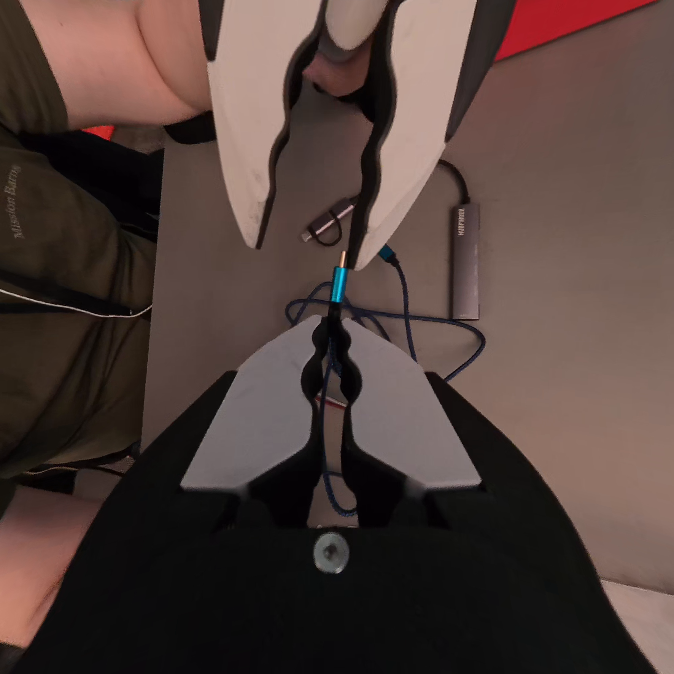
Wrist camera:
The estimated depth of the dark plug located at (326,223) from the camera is 30.9 centimeters.
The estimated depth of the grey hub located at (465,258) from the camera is 26.7 centimeters.
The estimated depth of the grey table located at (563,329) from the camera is 24.4 centimeters.
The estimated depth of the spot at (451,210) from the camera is 28.4 centimeters.
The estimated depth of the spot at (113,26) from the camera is 29.0 centimeters.
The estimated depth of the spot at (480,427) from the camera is 7.7 centimeters.
